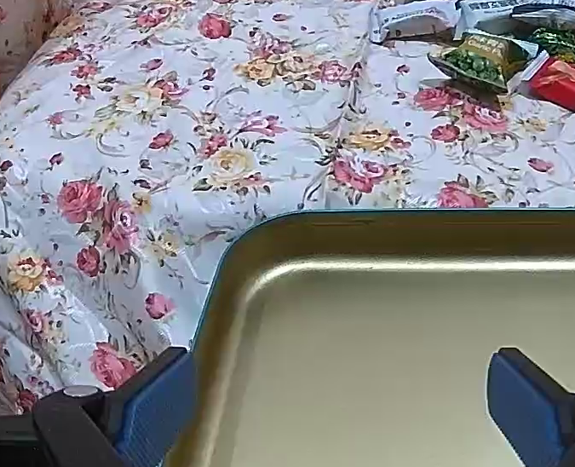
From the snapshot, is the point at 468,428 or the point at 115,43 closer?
the point at 468,428

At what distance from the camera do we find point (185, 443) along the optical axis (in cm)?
25.4

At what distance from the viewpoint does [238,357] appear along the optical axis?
295 mm

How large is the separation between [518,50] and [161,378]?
0.344 metres

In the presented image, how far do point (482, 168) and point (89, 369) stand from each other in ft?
0.787

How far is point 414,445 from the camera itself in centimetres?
25.4

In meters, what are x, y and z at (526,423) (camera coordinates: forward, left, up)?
(0.115, -0.046, -0.038)

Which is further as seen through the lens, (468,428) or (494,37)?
(494,37)

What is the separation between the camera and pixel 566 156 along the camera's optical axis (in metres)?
0.342

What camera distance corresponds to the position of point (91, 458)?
0.264 feet

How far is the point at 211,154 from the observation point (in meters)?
0.356

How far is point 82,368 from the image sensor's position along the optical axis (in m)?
0.328

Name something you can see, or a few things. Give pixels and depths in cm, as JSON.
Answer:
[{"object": "empty gold tin tray", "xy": [513, 253], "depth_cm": 31.1}, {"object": "sofa", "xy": [189, 100], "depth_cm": 39.1}]

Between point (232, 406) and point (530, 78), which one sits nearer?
point (232, 406)

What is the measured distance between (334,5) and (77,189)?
247mm

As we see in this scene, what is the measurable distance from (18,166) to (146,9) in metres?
0.185

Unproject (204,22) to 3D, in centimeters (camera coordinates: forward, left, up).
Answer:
(44.6, 6.3, 15.3)

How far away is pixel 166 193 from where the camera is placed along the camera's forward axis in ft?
1.098
